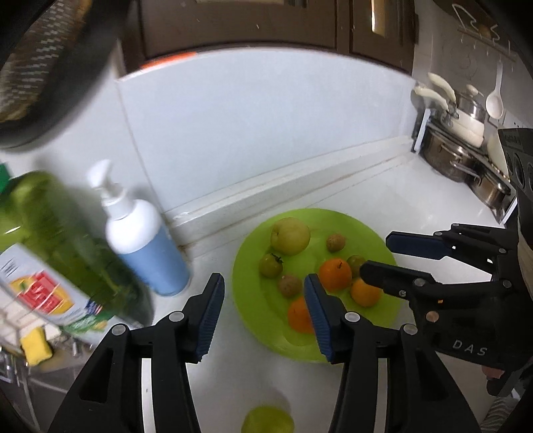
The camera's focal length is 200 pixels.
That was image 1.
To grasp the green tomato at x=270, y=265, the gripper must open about 2.9 centimeters.
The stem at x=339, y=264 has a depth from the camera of 21.9 centimeters.
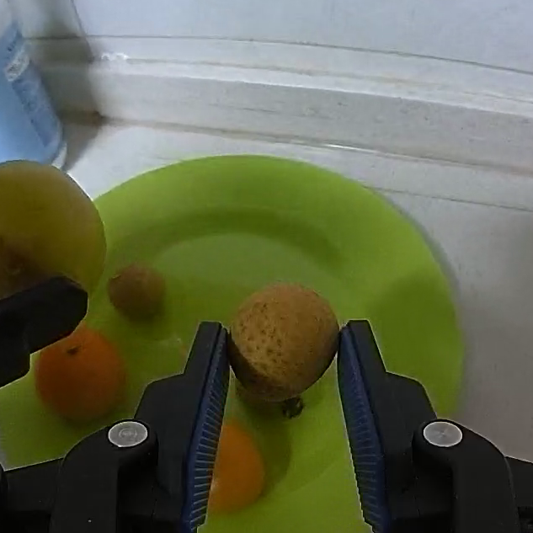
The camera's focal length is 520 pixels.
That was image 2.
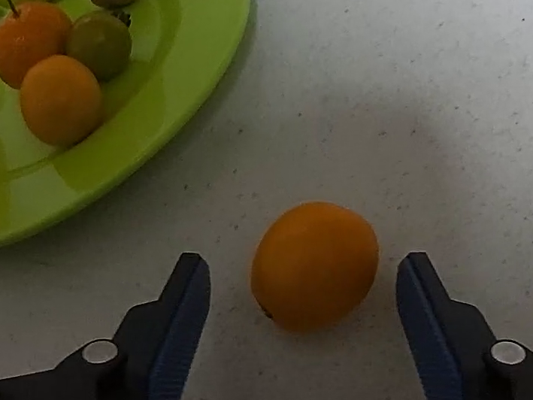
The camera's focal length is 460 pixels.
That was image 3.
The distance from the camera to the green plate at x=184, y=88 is 16.1 centimeters.
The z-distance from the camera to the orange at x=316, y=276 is 10.9 centimeters.
